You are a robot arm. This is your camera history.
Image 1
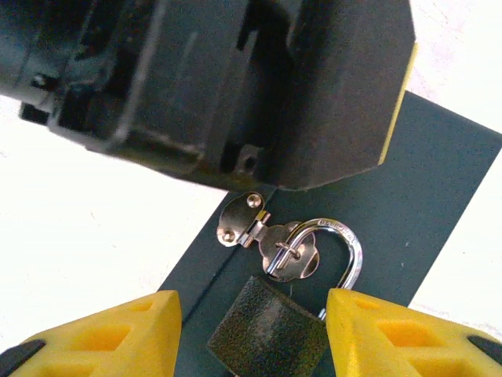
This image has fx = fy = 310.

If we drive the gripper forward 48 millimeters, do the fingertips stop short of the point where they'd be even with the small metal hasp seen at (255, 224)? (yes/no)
No.
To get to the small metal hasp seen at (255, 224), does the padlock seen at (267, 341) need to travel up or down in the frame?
Up.
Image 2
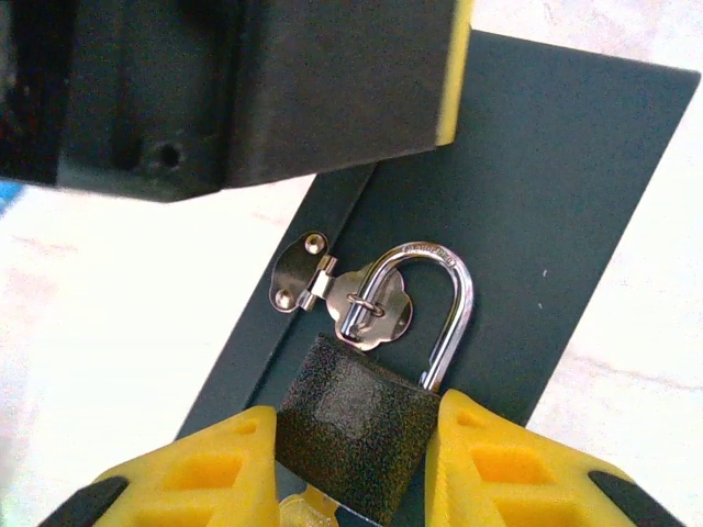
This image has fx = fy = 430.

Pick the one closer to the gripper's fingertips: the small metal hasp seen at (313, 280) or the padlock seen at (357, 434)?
The padlock.
